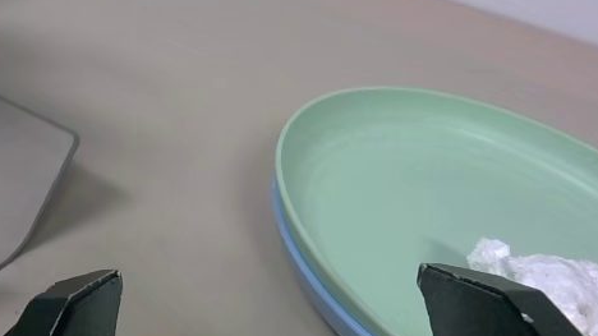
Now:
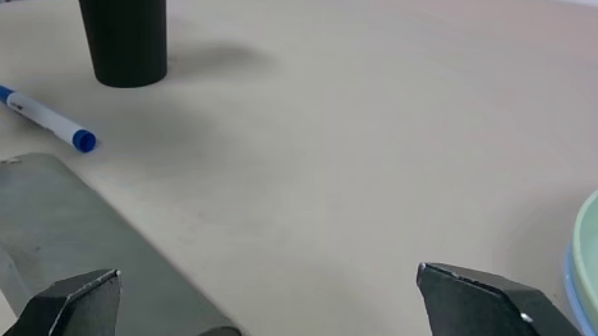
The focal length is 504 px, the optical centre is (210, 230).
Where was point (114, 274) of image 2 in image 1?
on the gripper
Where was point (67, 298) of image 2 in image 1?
on the gripper
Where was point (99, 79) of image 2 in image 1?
out of view
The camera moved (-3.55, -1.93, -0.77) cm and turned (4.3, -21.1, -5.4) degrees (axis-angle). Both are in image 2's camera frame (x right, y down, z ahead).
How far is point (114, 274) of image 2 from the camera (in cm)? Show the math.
Match in image 1: it moves with the camera, so can't triangulate
Estimated depth ≈ 10.2 cm
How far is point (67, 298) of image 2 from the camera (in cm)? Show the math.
Match in image 1: it moves with the camera, so can't triangulate
Estimated depth ≈ 7.8 cm
